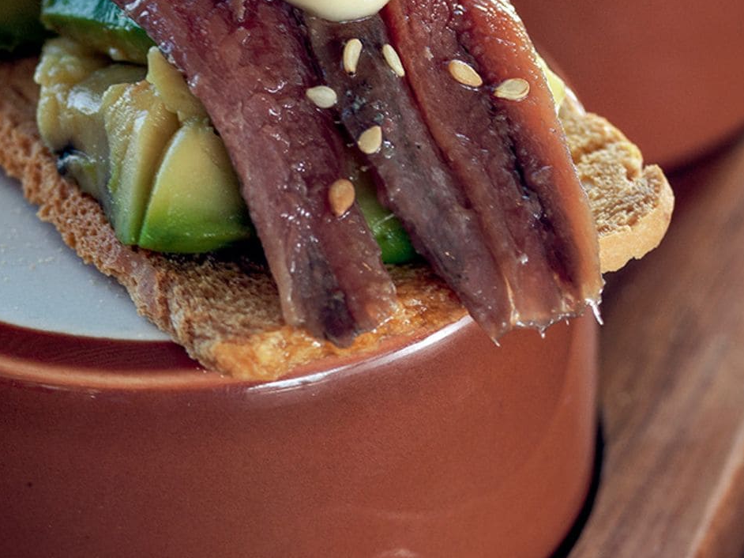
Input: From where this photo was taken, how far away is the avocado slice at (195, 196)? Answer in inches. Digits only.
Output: 7.2
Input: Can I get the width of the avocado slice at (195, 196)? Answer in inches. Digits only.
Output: 0.5
